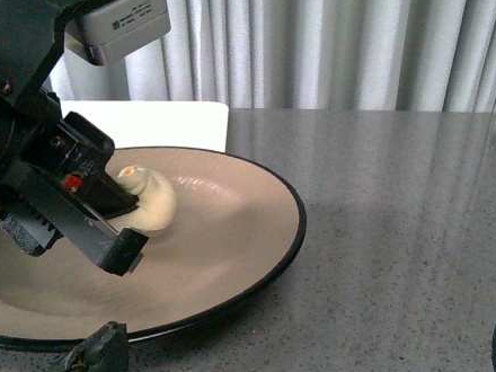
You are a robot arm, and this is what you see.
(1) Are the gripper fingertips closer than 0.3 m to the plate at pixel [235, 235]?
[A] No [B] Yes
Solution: B
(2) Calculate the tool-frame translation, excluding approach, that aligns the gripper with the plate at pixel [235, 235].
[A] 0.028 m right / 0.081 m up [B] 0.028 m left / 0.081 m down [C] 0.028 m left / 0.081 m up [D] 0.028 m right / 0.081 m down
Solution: B
